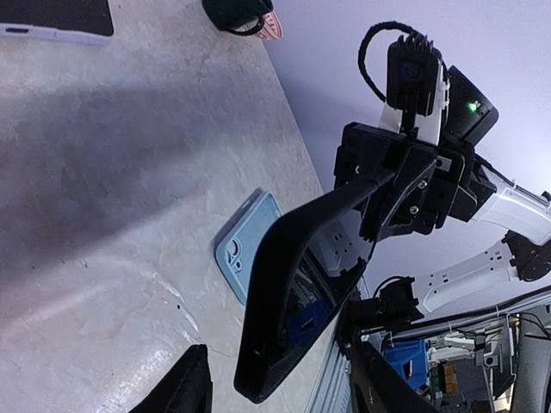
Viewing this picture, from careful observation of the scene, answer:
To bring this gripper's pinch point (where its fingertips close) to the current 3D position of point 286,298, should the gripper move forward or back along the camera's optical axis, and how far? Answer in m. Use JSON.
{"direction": "back", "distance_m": 0.018}

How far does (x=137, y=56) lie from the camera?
9.85 inches

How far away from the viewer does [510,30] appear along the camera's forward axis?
0.462m

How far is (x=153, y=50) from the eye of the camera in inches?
10.84

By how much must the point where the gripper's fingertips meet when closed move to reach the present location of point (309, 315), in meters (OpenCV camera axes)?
(0.011, -0.011, 0.012)

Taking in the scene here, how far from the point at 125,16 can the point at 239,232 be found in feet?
0.865

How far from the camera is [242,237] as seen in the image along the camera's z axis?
32.8 centimetres

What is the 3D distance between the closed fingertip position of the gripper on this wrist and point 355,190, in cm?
6.8

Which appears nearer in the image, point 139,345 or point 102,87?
point 139,345

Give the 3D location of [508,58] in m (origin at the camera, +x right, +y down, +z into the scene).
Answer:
(0.522, -0.335, 0.486)

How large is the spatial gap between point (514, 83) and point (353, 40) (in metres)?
0.392

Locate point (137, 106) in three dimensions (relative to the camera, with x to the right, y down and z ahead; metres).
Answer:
(-0.123, -0.089, 0.240)

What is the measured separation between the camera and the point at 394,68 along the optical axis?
0.174m

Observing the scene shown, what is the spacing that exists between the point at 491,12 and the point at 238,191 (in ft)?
2.266

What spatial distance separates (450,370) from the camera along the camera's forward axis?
9.956ft

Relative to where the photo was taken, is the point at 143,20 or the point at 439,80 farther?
the point at 143,20

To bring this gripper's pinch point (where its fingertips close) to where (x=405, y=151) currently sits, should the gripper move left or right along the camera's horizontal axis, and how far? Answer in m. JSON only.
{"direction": "right", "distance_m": 0.090}

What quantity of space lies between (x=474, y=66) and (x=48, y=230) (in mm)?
766

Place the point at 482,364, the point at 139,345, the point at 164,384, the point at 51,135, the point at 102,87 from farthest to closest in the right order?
1. the point at 482,364
2. the point at 102,87
3. the point at 139,345
4. the point at 51,135
5. the point at 164,384

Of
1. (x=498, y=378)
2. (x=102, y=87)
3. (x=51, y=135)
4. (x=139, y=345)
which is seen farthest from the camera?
(x=498, y=378)

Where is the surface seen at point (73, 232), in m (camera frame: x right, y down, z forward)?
(-0.127, 0.016, 0.162)

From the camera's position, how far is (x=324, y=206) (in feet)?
0.308

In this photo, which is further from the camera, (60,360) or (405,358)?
(405,358)

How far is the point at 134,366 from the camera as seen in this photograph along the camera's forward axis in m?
0.170

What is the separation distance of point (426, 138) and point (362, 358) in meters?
0.189

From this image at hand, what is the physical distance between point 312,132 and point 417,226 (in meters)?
0.533

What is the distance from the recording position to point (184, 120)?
0.296 meters
